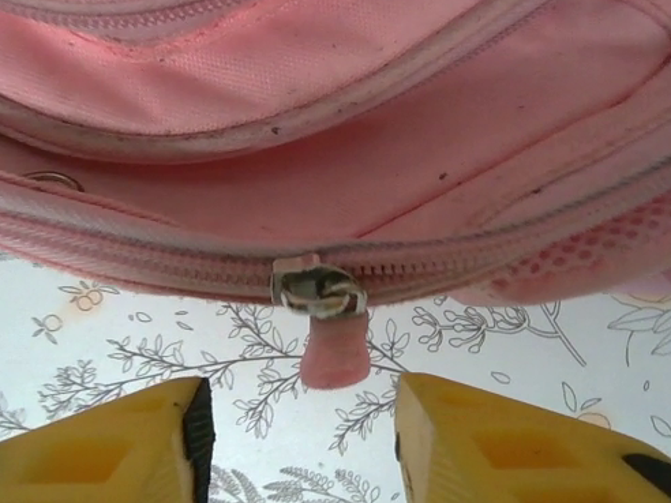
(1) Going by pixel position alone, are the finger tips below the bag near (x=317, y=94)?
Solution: yes
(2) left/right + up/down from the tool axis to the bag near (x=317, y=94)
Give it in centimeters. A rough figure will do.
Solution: right: 0, then up: 4
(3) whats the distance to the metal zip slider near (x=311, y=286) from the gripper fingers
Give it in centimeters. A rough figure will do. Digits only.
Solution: 2
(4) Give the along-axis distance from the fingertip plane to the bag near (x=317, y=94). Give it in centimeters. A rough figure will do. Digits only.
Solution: 6
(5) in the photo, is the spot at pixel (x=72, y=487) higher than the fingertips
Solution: no
